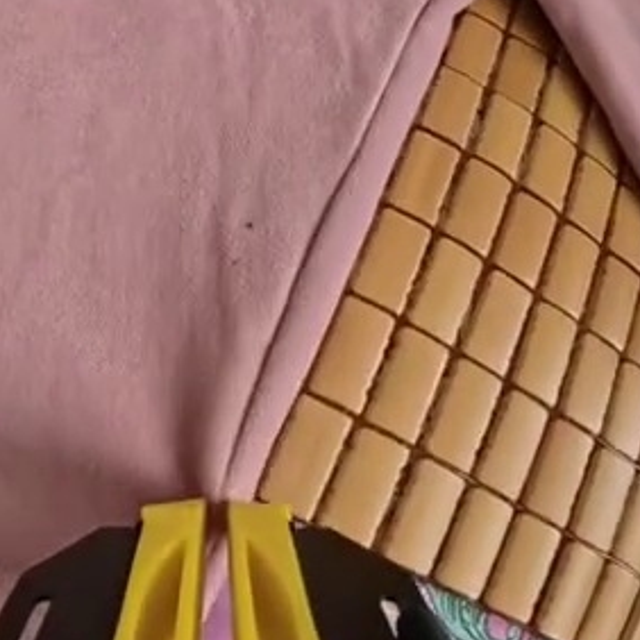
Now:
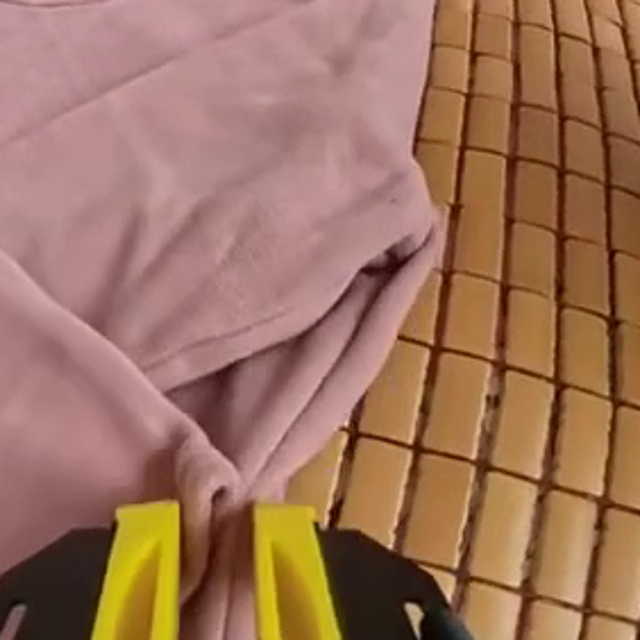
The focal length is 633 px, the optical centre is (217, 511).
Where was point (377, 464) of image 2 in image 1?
[477, 33]
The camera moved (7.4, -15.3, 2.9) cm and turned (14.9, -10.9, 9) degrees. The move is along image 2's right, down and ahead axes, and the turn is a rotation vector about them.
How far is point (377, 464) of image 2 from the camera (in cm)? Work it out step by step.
Same point in image 1: (477, 33)
Lens distortion: too large to triangulate
Estimated depth ~ 22.0 cm
